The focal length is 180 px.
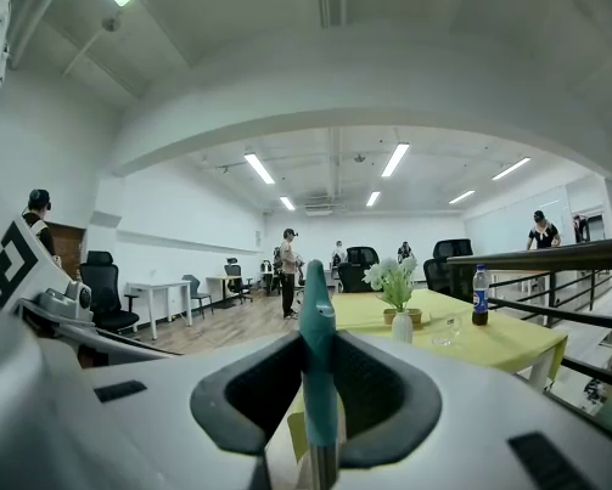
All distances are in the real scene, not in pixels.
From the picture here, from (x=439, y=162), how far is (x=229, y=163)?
499.6 centimetres

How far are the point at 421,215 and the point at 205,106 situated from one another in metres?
5.935

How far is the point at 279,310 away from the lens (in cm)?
396.4

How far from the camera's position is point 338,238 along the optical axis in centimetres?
551.2

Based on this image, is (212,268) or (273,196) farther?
(273,196)

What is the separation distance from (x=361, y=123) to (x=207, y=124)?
1.349 metres

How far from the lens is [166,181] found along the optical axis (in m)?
2.909

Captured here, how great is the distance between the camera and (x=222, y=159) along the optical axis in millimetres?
3623

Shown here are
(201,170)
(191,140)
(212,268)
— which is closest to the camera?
(191,140)

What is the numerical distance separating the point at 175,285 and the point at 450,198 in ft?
24.057

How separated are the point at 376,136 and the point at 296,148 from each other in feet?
5.529

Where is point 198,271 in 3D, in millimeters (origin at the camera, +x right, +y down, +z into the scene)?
(-2415, 603, 3830)

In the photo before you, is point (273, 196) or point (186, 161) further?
point (273, 196)

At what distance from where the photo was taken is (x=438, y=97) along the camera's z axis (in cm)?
104.8

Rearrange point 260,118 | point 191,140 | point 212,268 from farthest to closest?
point 212,268 > point 191,140 > point 260,118

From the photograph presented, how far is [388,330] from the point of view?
620mm

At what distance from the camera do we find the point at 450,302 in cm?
86.4

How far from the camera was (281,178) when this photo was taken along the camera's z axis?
477.1cm

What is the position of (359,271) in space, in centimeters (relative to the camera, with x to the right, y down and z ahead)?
(47.8, 24.1, 159.2)

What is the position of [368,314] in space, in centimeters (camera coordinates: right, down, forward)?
(30.6, 34.6, 85.2)

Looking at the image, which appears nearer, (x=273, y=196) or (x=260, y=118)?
(x=260, y=118)

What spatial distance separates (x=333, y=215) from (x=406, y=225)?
7.543ft

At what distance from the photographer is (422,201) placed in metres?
5.097
